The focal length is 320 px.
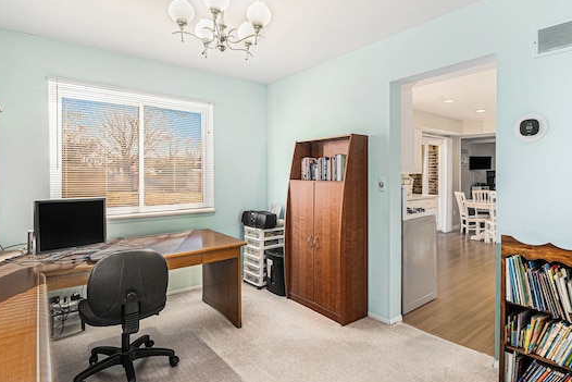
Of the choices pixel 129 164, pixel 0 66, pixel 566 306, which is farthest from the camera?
pixel 129 164

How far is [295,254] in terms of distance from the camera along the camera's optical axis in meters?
3.52

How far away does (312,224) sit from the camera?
3.29m

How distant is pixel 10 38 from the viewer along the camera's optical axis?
2681 mm

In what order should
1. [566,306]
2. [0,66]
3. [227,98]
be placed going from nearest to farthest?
[566,306] < [0,66] < [227,98]

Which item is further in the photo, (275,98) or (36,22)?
(275,98)

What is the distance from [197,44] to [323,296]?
2715mm

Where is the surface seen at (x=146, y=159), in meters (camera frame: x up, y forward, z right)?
(0.35, 3.49, -1.53)

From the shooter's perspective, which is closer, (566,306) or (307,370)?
(566,306)

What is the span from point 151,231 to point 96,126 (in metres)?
1.21

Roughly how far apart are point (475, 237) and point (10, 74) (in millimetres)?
7645

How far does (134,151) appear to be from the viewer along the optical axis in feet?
11.2

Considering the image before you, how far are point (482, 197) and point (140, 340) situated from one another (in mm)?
7628

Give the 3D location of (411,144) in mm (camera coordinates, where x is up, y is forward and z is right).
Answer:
(488, 3309, 1299)

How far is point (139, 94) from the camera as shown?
11.1 ft

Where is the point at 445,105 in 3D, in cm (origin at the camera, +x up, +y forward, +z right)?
(154, 567, 283)

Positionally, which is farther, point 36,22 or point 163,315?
point 163,315

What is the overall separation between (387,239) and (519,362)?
4.06 feet

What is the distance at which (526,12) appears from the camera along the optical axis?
2.09 metres

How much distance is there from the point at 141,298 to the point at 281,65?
276cm

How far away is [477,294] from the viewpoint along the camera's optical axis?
370 cm

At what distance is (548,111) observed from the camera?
2.05 meters

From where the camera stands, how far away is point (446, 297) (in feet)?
12.0
